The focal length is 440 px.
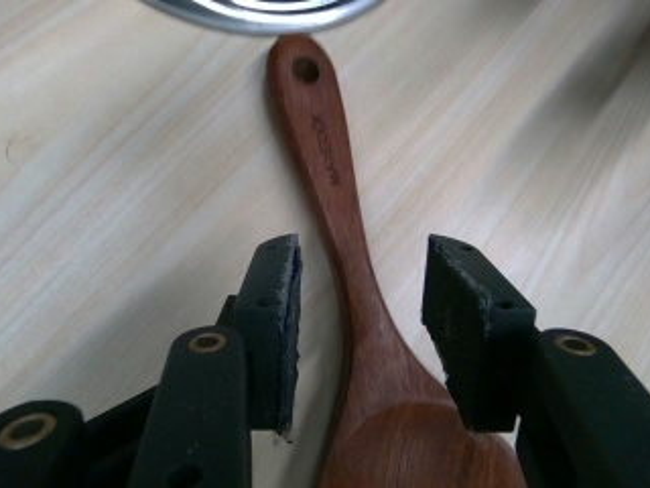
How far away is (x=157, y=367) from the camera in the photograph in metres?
0.131

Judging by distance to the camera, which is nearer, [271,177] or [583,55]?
[271,177]

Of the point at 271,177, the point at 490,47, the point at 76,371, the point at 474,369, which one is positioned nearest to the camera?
the point at 474,369

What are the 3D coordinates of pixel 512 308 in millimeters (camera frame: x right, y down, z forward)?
(31, 10, 72)

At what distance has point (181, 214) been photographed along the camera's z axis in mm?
141

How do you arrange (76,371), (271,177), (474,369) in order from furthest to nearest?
(271,177) > (76,371) > (474,369)

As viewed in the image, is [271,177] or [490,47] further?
[490,47]

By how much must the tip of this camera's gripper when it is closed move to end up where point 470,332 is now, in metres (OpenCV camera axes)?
(0.016, 0.008, -0.035)

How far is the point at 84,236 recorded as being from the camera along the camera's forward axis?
13.4 centimetres

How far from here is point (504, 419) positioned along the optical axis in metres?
0.078

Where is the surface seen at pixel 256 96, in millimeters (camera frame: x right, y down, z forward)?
(-24, -52, 155)

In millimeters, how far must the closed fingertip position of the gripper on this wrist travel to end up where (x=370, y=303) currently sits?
26

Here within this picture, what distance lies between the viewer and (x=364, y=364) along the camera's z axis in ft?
0.432

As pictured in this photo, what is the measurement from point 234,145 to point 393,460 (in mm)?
110

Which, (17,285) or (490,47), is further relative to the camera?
(490,47)

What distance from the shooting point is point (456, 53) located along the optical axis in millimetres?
177

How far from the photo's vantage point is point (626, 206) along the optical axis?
0.179 m

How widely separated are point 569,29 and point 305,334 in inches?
6.90

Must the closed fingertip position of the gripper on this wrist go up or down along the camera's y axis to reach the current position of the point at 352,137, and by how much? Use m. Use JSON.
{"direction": "up", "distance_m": 0.046}

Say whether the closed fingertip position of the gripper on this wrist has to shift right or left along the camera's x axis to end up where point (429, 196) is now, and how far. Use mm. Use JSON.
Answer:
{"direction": "right", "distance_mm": 29}

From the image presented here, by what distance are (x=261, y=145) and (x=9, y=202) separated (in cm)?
7.8

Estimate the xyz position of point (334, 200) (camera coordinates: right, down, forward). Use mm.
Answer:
(3, -14, 142)

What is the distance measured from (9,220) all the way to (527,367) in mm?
142

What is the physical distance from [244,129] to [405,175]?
0.195ft

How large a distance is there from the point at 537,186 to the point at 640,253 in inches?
2.02

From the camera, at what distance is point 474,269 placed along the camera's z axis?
0.084 meters

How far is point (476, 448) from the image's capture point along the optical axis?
0.115 m
